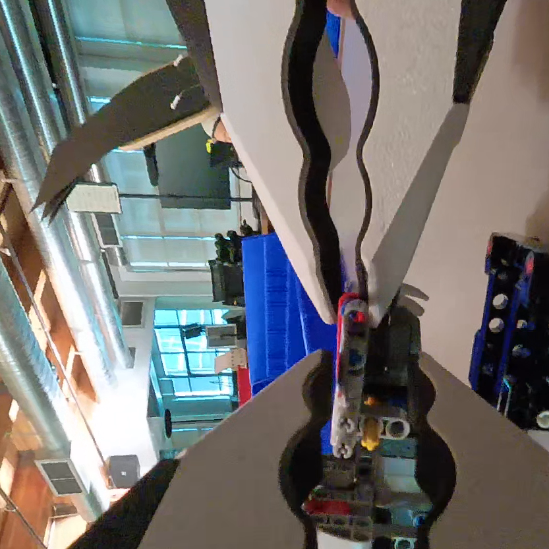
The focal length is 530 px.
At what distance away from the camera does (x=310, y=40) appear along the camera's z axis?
156mm

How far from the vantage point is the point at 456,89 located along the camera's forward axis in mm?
135

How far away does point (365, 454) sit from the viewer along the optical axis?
6.42 inches

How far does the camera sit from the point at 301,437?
9.7 centimetres

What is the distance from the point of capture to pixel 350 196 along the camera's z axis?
1.794ft

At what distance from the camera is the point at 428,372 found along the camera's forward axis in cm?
11.6

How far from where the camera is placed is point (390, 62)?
14.0 centimetres
